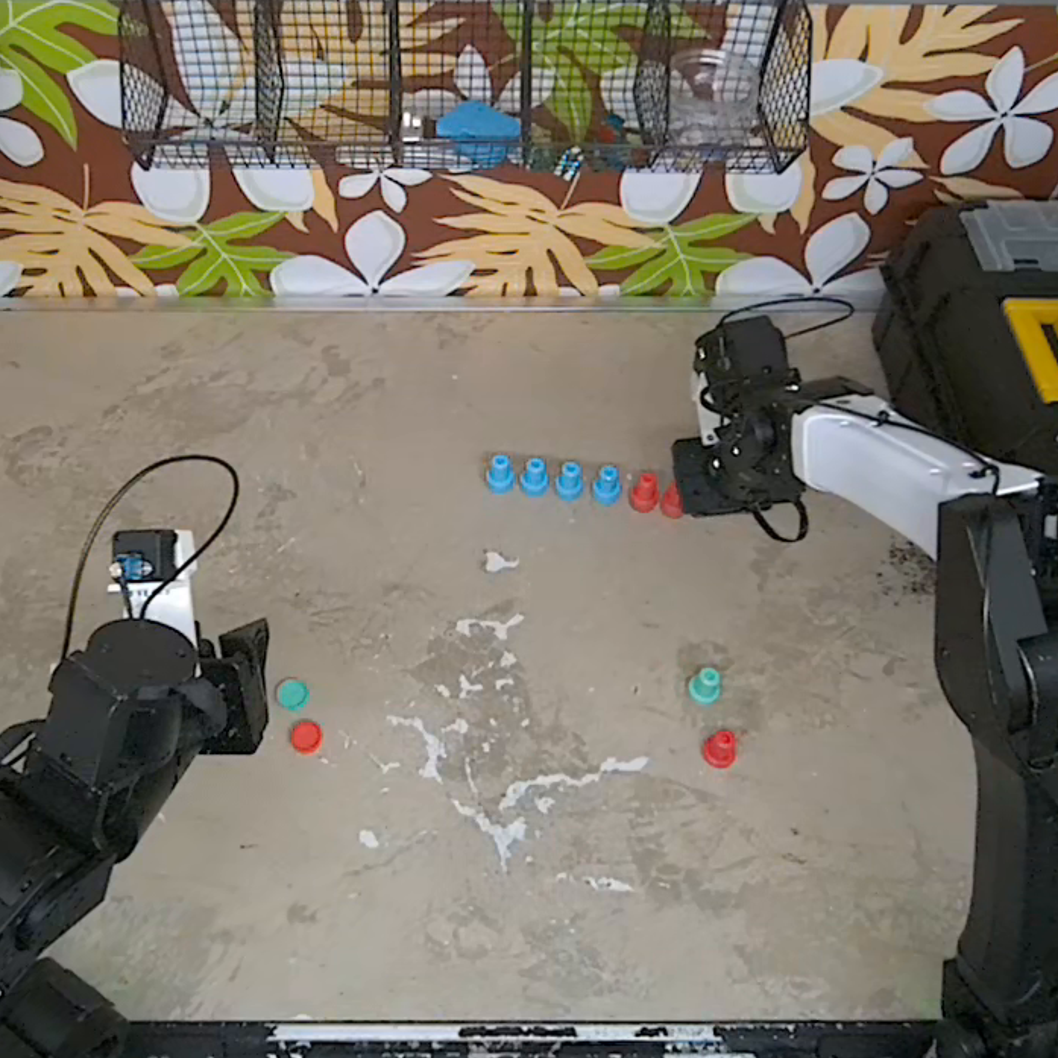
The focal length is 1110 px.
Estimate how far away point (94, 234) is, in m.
1.201
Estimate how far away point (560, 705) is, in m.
0.938
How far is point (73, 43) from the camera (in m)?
1.017
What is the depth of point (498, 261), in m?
1.237
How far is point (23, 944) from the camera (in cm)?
51.7
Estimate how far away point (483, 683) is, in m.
0.951
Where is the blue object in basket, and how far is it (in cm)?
(477, 131), 96.4 cm
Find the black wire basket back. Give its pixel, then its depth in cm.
(295, 49), 100.2 cm
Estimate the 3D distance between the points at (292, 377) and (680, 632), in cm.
47.7
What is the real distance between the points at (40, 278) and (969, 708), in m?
1.038
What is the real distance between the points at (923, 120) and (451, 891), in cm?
83.8
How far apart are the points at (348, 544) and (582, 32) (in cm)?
50.9
